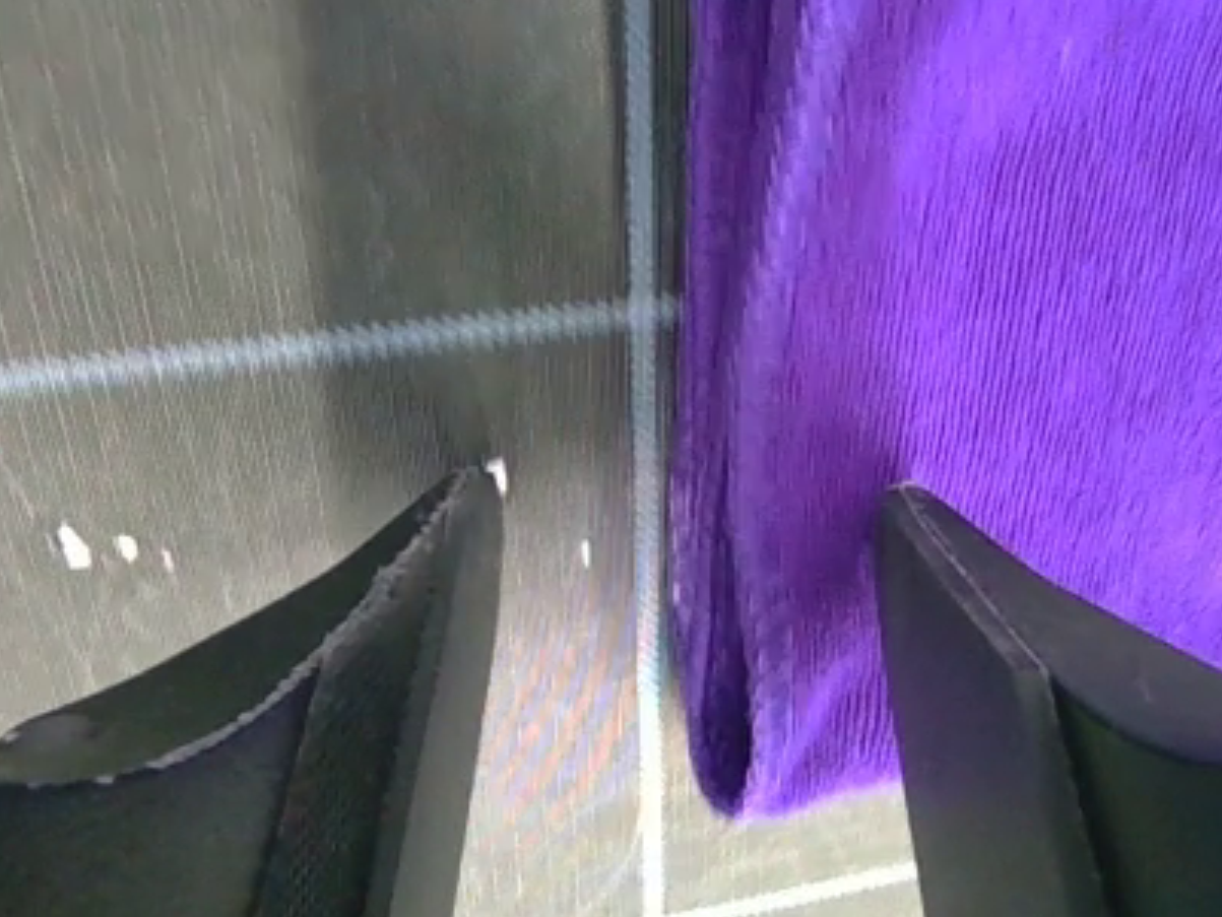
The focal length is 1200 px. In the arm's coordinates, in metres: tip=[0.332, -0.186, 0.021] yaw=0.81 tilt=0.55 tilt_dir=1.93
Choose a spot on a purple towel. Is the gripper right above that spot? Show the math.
Purple towel: pixel (1186, 83)
Spot straight below the gripper: (678, 494)
Error right in the image ≈ 0.060 m
Error up in the image ≈ 0.050 m
Image right, in the arm's axes = (cos(yaw), sin(yaw)) = (cos(0.81), sin(0.81)) = (0.689, 0.724)
Image up, in the arm's axes = (-sin(yaw), cos(yaw)) = (-0.724, 0.689)
Move = error right × image right + error up × image up = 0.060 × (0.689, 0.724) + 0.050 × (-0.724, 0.689) = (0.005, 0.078) m
Target = tip + move = (0.332, -0.186) + (0.005, 0.078) = (0.337, -0.108) m
Length of the move = √(0.005² + 0.078²) = 0.078 m
Lined up (within 0.02 m)? 0.078 ≥ 0.02, so no
